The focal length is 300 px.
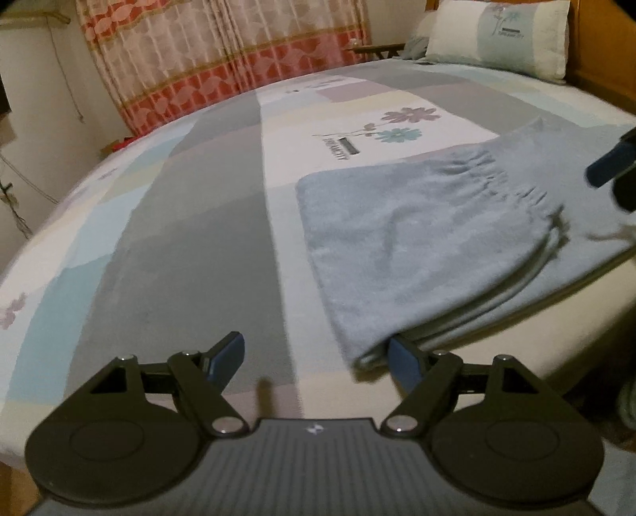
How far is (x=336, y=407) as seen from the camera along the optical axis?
0.486ft

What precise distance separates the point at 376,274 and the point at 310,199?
0.362 feet

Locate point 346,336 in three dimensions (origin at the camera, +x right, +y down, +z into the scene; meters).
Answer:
(0.017, 0.038, 0.162)

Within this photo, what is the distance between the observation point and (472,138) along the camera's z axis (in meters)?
0.35

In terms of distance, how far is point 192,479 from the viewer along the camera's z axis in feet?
0.14

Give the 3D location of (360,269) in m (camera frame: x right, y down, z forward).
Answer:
(0.031, 0.001, 0.206)

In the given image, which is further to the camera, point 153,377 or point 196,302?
point 196,302

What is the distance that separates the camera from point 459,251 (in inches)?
7.29

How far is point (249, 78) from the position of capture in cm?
201.9

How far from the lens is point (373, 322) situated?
15.9cm

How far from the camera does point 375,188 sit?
0.27 metres

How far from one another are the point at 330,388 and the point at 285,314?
62 mm

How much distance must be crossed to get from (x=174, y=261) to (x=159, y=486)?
0.28 m

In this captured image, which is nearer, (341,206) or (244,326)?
(244,326)

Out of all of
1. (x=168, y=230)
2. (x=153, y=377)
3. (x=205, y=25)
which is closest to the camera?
(x=153, y=377)

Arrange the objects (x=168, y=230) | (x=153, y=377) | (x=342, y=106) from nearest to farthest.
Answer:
(x=153, y=377) → (x=168, y=230) → (x=342, y=106)

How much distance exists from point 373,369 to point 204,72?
2.56 meters

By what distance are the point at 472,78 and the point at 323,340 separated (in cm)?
90.4

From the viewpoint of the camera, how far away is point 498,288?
0.16 meters

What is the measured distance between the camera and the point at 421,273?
0.609 ft

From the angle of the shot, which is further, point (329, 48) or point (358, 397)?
point (329, 48)

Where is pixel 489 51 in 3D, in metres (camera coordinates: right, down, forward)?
(0.631, -0.789, 0.720)

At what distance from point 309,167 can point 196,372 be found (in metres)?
0.33
